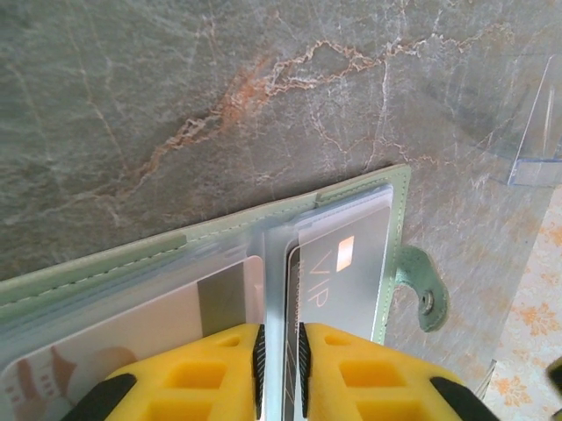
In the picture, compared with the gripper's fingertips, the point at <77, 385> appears lower.
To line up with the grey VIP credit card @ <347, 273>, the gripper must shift right.
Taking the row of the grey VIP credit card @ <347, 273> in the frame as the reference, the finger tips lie below it.
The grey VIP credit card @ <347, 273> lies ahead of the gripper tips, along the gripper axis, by 3.0 centimetres.
